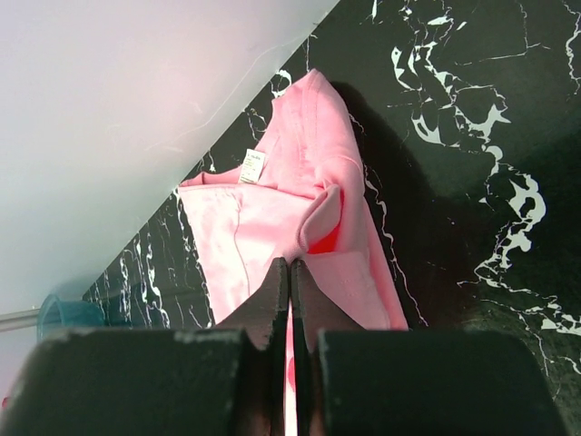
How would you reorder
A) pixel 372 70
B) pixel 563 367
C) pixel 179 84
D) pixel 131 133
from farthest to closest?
pixel 131 133 > pixel 179 84 > pixel 372 70 > pixel 563 367

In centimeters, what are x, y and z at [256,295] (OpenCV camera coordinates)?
(-1.1, 2.1, 10.3)

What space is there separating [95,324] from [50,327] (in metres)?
0.15

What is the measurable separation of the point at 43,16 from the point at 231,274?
25.3 cm

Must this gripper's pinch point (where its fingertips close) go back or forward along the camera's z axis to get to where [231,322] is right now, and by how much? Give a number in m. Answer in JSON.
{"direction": "back", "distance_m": 0.065}

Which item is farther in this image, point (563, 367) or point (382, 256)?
point (382, 256)

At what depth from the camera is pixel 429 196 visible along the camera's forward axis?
23.3 cm

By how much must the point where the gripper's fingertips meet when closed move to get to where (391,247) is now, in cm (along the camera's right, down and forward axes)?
(7.1, -0.1, 10.4)

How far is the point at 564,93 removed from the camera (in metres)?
0.18

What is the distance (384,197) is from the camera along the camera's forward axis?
25.6cm

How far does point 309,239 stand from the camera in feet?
0.51

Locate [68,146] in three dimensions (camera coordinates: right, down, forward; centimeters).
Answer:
(-21.3, -7.1, 33.2)

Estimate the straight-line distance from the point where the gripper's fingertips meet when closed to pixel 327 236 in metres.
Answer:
0.03

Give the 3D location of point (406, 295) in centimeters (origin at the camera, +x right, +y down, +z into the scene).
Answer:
(7.8, 5.1, 24.6)

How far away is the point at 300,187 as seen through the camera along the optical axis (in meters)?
0.30

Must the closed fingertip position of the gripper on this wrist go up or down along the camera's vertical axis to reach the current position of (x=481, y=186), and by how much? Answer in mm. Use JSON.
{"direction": "up", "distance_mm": 40}

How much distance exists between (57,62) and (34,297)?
61.2 cm

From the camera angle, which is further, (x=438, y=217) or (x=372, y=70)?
(x=372, y=70)

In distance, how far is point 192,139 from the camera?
1.278 feet

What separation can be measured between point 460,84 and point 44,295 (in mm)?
805

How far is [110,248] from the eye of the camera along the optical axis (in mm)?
595

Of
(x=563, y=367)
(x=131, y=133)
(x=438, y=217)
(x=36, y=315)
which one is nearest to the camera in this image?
(x=563, y=367)

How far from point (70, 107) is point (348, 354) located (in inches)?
13.26

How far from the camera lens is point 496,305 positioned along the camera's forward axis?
0.675 feet

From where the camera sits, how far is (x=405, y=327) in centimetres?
23.8

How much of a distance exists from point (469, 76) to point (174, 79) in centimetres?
22.8

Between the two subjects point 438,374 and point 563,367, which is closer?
point 438,374
